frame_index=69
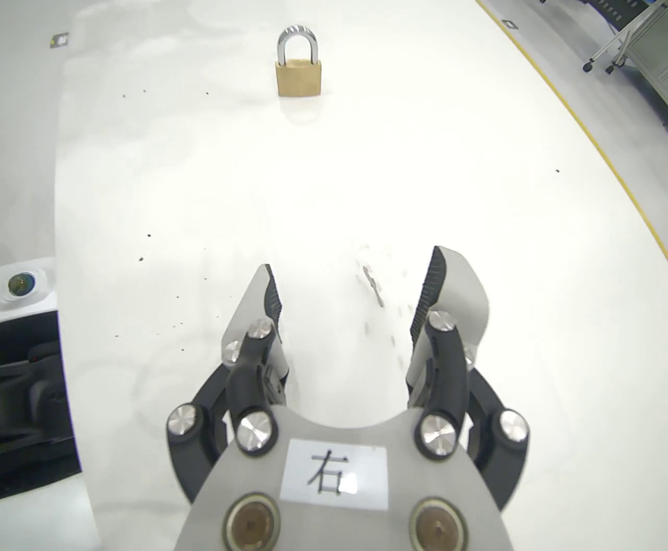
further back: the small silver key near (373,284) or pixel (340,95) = pixel (340,95)
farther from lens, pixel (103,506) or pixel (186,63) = pixel (186,63)
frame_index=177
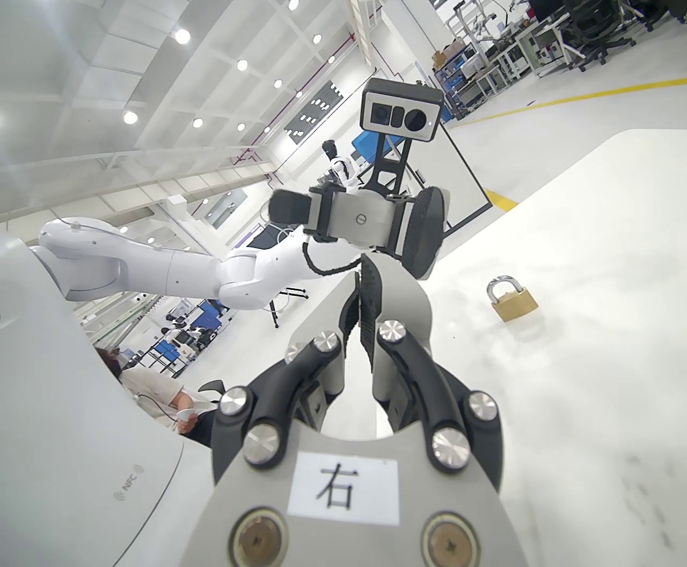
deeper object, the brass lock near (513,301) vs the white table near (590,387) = the brass lock
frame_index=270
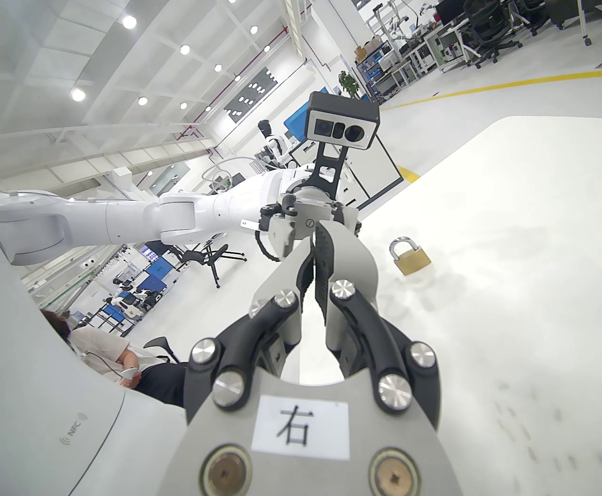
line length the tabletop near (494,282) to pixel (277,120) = 645.0 centimeters
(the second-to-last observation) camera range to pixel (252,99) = 527.9 centimeters
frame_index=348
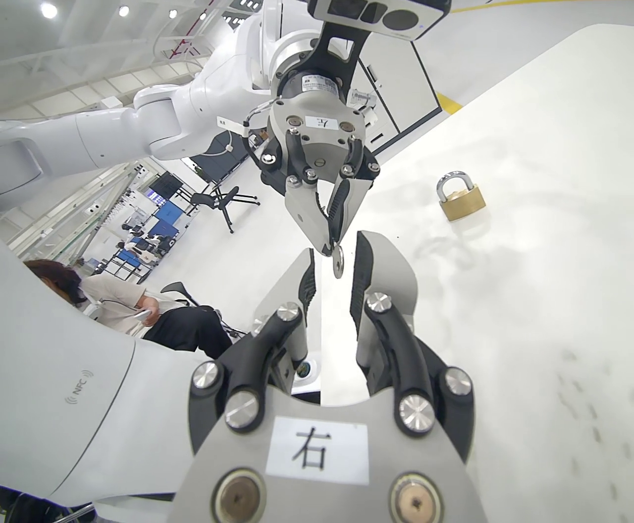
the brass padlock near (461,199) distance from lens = 27.4 centimeters
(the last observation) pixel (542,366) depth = 15.8 centimeters
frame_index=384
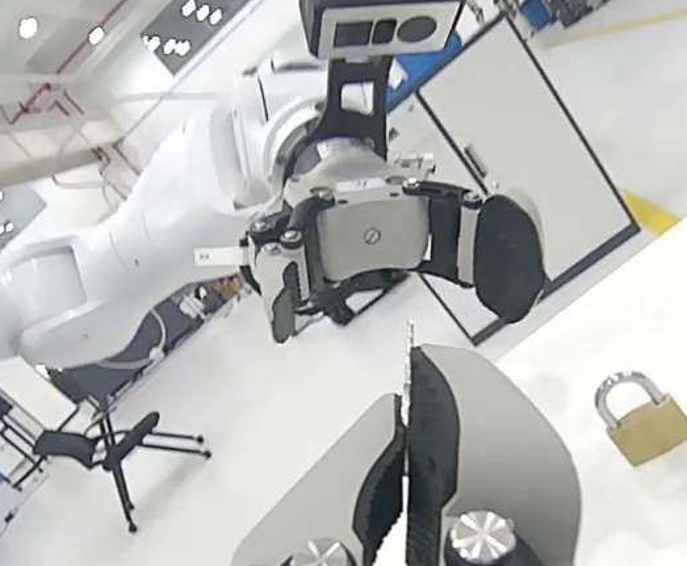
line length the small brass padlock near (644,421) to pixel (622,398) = 7.4 centimeters
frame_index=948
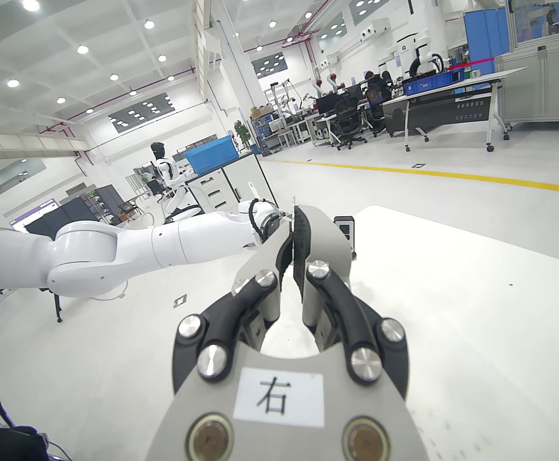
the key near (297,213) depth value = 11.8 centimeters
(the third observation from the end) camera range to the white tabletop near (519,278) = 20.4 centimeters
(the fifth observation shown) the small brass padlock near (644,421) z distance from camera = 36.4 centimeters
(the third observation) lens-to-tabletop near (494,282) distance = 24.0 centimeters
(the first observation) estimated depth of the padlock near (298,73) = 24.1 centimeters
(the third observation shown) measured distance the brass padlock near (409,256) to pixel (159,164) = 647.7 centimeters
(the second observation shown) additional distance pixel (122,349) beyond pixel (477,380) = 422.1 centimeters
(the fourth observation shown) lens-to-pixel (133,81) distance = 442.0 centimeters
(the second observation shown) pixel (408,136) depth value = 22.1 centimeters
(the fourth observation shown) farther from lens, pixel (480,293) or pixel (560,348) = pixel (480,293)
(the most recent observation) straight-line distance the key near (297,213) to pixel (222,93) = 722.2 centimeters
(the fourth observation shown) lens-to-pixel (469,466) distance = 15.2 centimeters
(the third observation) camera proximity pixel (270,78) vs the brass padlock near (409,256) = the brass padlock near (409,256)
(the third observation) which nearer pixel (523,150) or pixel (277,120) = pixel (523,150)
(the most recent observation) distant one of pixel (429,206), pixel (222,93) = pixel (222,93)
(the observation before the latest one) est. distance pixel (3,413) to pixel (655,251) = 548.1 centimeters
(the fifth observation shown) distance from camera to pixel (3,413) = 501.4 centimeters
